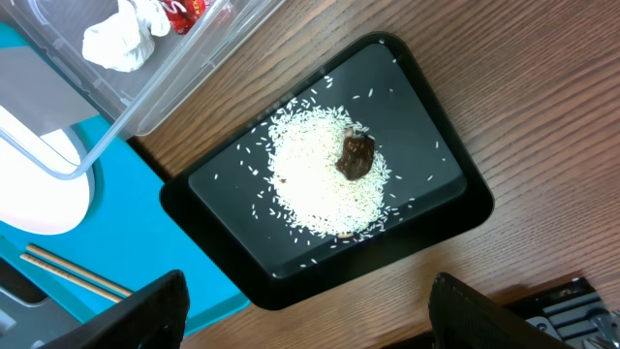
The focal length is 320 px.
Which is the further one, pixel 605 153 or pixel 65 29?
pixel 65 29

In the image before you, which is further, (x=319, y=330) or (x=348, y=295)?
(x=319, y=330)

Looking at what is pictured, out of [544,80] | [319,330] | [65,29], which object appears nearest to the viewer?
[544,80]

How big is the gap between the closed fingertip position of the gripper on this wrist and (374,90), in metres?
0.217

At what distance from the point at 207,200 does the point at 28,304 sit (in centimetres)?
34.2

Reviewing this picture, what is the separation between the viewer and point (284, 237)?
1.179 ft

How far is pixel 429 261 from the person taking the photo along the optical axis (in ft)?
1.133

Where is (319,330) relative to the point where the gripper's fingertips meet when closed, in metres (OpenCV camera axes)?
(0.016, 0.177, 0.329)

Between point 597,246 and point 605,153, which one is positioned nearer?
point 605,153

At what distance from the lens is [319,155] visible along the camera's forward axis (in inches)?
12.12

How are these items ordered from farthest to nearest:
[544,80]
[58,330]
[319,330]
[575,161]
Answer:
[58,330] > [319,330] > [575,161] > [544,80]

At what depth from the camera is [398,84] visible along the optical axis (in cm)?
26.9

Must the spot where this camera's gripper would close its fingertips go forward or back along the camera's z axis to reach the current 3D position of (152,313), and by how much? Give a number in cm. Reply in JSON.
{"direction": "back", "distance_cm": 2.0}

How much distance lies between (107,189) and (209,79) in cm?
19.7

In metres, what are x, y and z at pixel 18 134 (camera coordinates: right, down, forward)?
(-0.221, -0.030, 0.239)

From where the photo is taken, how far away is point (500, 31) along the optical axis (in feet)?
0.793

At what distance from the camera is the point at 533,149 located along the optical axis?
275 millimetres

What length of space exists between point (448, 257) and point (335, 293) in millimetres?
140

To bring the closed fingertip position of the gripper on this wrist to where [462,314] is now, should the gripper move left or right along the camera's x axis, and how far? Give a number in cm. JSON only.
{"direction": "right", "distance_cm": 3.8}

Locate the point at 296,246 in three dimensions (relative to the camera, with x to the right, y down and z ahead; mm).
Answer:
(-12, 85, 363)

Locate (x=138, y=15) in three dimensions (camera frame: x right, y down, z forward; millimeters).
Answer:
(-133, -124, 245)

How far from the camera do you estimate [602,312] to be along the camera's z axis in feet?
1.052

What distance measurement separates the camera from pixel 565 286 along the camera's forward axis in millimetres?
328

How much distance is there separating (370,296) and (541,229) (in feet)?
0.640

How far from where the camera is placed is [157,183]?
355mm

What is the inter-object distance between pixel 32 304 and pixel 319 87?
51.5 centimetres

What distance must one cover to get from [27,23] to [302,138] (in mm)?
279
